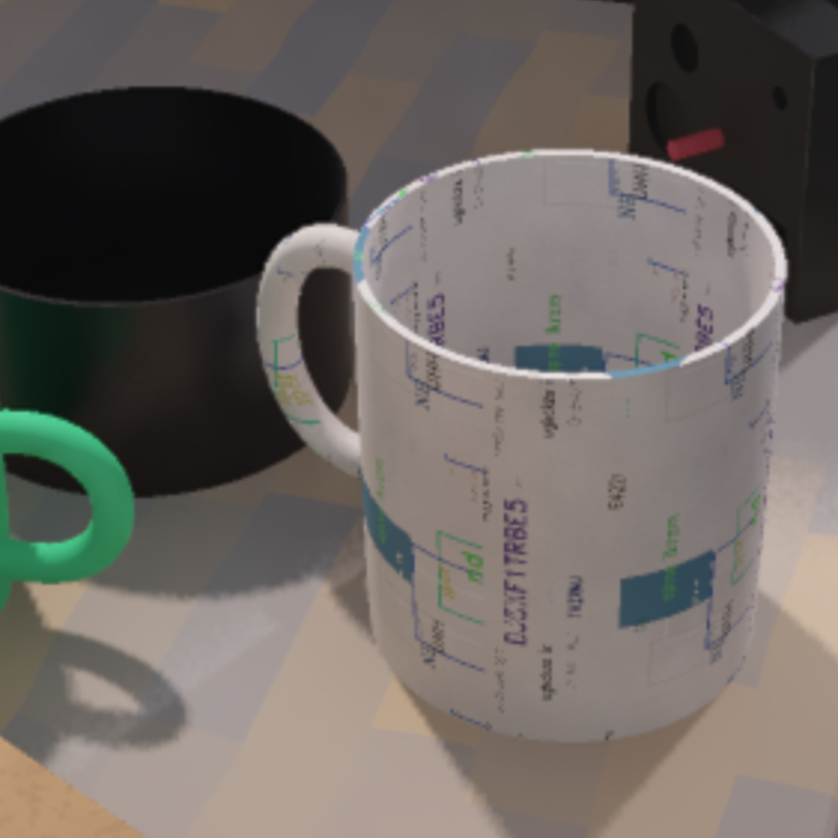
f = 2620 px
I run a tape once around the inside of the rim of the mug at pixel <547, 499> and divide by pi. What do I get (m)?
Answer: 0.091m
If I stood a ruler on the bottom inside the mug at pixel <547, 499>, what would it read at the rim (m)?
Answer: 0.094m
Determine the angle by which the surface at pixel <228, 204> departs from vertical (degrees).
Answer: 0 degrees
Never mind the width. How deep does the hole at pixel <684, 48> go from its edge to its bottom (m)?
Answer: 0.004m
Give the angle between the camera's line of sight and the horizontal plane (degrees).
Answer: 36 degrees
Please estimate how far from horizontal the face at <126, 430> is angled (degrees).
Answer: 89 degrees
